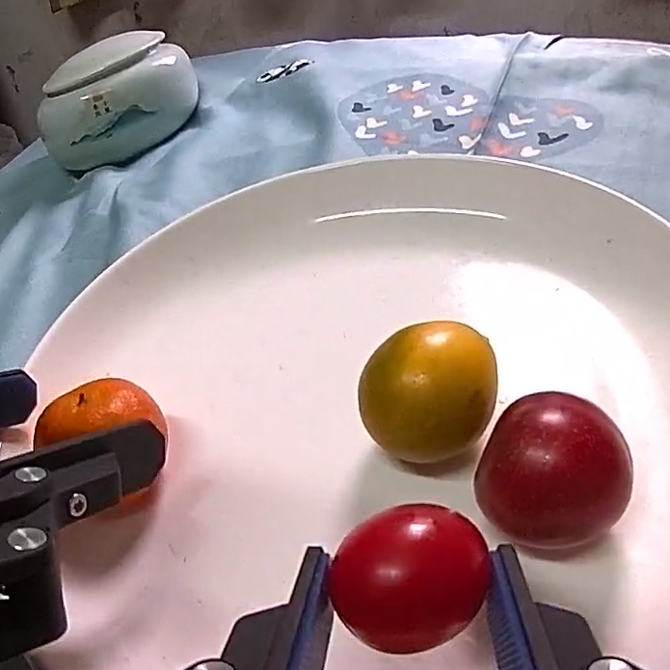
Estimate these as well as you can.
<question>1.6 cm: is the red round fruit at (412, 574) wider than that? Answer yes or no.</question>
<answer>yes</answer>
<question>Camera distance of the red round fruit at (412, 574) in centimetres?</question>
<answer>The camera depth at the red round fruit at (412, 574) is 10.5 cm.</answer>
